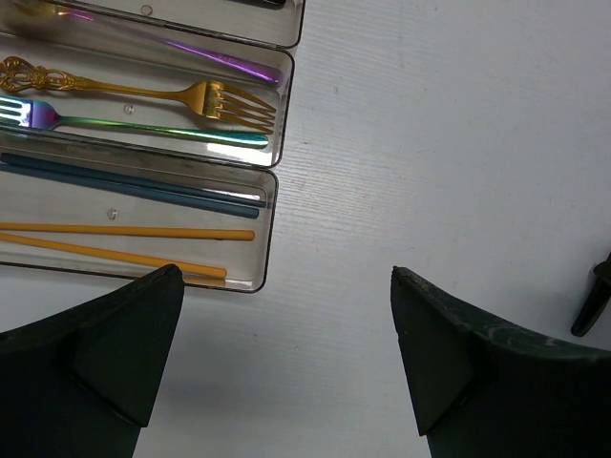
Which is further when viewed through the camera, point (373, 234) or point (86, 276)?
point (373, 234)

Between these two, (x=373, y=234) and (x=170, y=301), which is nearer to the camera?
(x=170, y=301)

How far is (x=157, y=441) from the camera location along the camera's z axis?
276 millimetres

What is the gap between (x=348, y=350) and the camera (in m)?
0.30

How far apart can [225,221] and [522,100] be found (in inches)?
11.20

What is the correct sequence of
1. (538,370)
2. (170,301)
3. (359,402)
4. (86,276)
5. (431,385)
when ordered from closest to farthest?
(538,370) → (431,385) → (170,301) → (86,276) → (359,402)

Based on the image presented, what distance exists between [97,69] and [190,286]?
176mm

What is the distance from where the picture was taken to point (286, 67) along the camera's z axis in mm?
281

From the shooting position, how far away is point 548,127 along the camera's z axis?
0.34m

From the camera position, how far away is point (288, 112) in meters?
0.30

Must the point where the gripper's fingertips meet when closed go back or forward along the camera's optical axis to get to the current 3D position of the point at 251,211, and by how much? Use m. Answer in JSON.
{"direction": "forward", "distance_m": 0.138}

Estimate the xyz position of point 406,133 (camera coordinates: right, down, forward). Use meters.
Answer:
(0.091, -0.084, 0.315)

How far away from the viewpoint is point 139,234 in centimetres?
27.5

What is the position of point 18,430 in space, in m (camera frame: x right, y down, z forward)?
(-0.051, 0.036, 0.067)

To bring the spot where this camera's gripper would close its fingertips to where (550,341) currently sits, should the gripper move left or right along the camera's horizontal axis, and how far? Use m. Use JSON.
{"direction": "right", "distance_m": 0.057}

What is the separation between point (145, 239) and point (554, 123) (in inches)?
14.49

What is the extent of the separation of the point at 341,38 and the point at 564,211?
0.828ft

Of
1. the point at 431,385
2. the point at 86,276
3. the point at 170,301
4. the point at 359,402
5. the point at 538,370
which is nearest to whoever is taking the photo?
the point at 538,370

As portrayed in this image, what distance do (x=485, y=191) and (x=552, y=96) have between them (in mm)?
113

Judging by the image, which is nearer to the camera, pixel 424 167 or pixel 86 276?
pixel 86 276

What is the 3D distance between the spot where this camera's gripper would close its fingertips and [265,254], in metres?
0.14

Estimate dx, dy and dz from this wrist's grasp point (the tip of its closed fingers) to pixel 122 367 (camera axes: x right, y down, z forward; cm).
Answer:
(-4.2, 2.0, -4.9)

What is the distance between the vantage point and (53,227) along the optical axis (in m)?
0.27

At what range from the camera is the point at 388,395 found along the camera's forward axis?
1.001ft

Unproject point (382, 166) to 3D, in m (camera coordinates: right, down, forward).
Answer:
(0.070, -0.055, 0.310)

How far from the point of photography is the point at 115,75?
278mm

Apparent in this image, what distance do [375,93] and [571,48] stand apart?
200 millimetres
